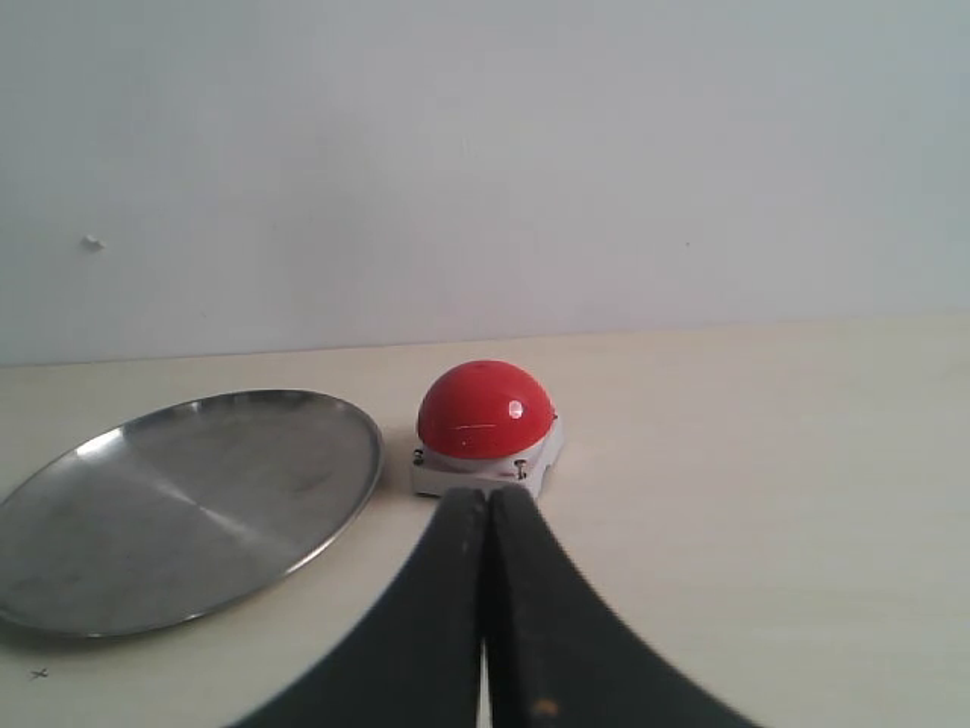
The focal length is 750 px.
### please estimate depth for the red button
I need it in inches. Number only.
18.3

